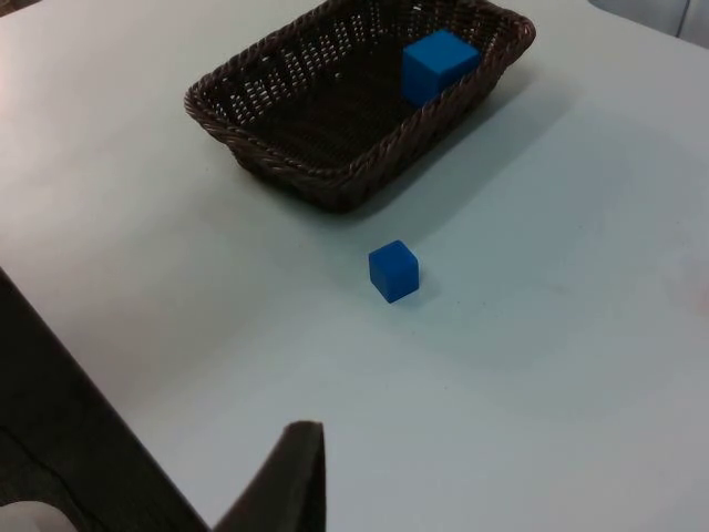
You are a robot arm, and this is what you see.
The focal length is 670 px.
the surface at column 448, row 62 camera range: 23 inches
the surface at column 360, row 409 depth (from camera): 17 inches
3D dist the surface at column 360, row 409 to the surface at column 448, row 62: 13 inches
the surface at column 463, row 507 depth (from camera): 16 inches
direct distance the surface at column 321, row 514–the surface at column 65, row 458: 51 inches
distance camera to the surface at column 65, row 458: 50 inches
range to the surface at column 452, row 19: 26 inches
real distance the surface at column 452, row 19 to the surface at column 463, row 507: 19 inches
